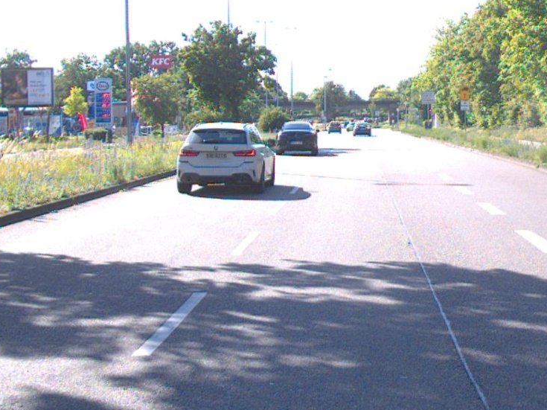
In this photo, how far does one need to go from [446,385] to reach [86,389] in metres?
2.06

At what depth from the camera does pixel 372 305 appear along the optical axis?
10170 millimetres

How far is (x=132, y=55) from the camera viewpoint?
44229 millimetres

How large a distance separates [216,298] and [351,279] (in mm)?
1738

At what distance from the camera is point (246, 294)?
10942 mm

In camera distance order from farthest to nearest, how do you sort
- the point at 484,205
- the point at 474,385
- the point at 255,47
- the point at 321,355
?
the point at 255,47 > the point at 484,205 > the point at 321,355 > the point at 474,385

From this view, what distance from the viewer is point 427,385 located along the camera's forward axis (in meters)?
7.03

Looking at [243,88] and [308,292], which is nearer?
[308,292]

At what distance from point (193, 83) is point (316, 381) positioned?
203ft

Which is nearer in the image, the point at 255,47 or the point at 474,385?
the point at 474,385

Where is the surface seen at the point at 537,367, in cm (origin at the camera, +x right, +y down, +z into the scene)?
(165, 97, 748)

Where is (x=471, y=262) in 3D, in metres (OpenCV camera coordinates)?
(2.15, 0.61, 13.04)

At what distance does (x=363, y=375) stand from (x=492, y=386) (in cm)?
88

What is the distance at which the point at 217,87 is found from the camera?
224 feet

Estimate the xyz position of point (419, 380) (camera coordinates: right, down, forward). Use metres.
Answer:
(0.88, 1.01, 7.31)

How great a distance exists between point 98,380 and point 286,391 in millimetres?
1181

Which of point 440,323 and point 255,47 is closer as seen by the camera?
point 440,323

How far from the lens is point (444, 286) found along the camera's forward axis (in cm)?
1115

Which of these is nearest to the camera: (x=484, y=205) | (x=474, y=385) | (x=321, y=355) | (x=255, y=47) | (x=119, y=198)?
(x=474, y=385)

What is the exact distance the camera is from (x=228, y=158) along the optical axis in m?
24.6

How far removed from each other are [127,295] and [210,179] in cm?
1378

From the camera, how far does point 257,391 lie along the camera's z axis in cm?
702

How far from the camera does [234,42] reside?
6596 centimetres
